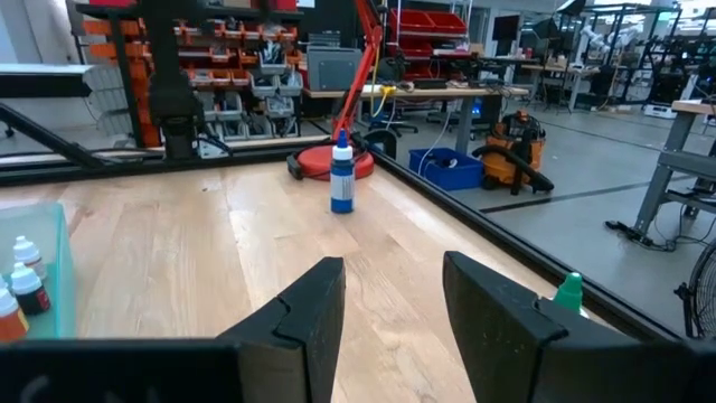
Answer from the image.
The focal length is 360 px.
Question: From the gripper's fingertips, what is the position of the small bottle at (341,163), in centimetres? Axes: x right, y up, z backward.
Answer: [-3.5, 7.2, -39.4]

